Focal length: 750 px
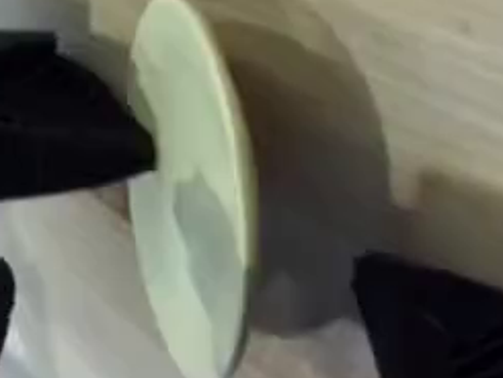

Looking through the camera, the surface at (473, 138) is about 18 centimetres away.
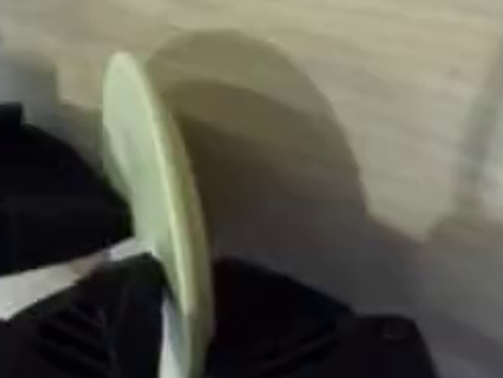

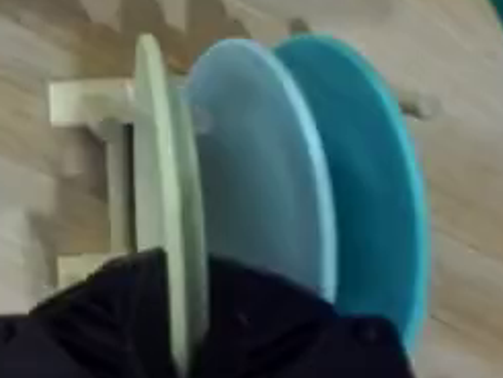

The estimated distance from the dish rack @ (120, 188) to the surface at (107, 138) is 2 centimetres.
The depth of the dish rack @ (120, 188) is 27 centimetres.
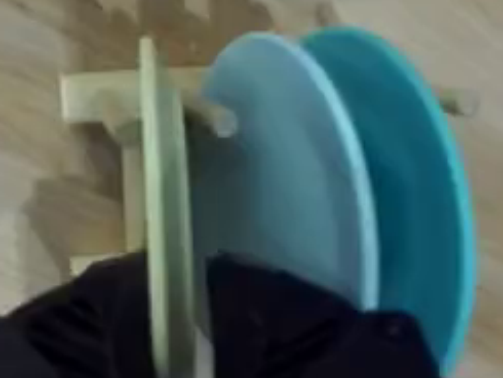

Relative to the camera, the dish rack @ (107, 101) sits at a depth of 25 centimetres.
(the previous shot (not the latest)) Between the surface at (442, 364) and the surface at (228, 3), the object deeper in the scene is the surface at (442, 364).
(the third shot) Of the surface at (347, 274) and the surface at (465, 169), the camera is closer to the surface at (347, 274).
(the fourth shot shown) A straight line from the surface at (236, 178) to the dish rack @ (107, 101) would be 5 centimetres long.
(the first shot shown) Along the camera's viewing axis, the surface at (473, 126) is 18 centimetres out.
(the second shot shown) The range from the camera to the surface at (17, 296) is 33 centimetres.
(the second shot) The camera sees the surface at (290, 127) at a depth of 21 centimetres.
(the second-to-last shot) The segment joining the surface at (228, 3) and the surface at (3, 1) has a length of 8 centimetres.
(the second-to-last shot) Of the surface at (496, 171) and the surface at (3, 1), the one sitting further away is the surface at (496, 171).
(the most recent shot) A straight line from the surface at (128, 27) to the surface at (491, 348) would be 21 centimetres long.
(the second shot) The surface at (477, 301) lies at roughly 18 centimetres from the camera.
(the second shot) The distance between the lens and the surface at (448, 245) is 18 centimetres.
